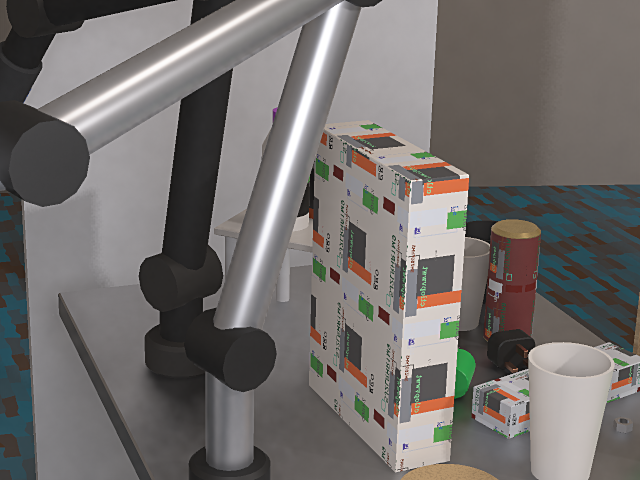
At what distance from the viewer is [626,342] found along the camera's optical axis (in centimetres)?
310.8

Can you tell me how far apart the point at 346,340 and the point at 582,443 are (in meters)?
0.239

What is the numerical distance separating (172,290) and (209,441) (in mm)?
244

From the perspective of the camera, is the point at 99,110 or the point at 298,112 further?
the point at 298,112

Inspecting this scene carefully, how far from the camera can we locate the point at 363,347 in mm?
1218

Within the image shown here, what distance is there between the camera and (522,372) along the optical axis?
4.305 feet

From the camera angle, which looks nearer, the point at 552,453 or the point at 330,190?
the point at 552,453

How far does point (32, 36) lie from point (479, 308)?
1.880ft

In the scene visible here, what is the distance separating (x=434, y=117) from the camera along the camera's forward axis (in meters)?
4.128

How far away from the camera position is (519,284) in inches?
55.82

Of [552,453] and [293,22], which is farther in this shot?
[552,453]

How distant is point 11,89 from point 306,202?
14.18 inches

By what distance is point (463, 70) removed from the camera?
13.412 feet

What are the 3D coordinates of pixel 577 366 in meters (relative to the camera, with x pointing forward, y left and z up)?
(1.195, -0.232, -0.114)

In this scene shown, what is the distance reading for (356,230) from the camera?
120.2 centimetres

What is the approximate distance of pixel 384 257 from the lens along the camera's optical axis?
3.794 ft

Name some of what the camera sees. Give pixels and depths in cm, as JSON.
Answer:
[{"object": "box", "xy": [387, 290], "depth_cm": 115.9}, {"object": "nut", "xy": [623, 424], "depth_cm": 127.0}]

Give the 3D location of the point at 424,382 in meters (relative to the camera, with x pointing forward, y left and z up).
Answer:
(1.169, -0.092, -0.125)
